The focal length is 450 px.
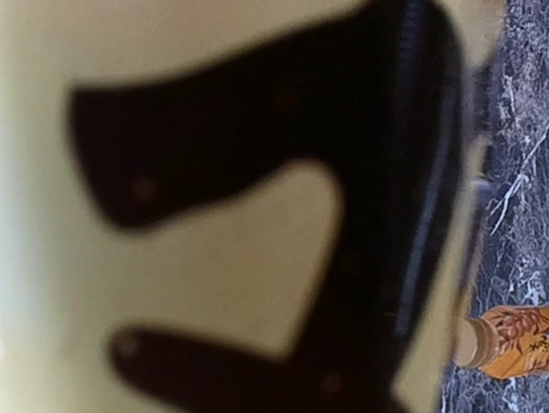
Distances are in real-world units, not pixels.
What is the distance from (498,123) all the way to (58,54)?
532mm

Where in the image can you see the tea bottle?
[207,230]

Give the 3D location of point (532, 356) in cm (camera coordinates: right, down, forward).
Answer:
(22.3, 12.0, 33.0)

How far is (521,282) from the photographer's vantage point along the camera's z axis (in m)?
0.421

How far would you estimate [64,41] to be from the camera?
36mm

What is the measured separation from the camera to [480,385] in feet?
1.477

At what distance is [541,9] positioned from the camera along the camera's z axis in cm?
40.8

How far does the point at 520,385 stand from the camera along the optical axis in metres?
0.394

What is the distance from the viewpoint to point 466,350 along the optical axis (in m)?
0.333

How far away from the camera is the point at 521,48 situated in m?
0.441

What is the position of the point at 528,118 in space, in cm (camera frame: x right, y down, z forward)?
(27.4, -9.8, 43.3)

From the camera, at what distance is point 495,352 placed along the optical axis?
1.073ft
